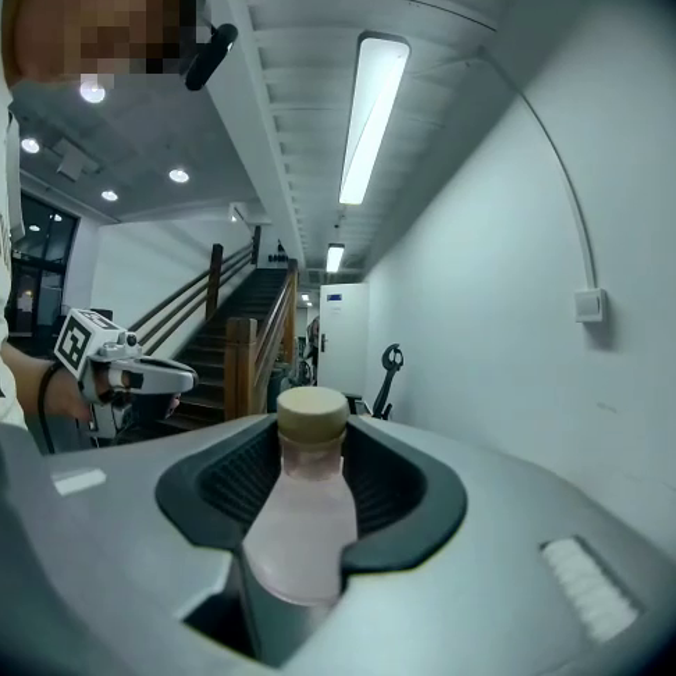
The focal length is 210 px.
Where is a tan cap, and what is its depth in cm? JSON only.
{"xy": [313, 415], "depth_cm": 9.0}
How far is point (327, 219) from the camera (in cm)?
258.7
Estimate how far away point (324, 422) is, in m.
0.089
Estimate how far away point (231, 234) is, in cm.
453.2
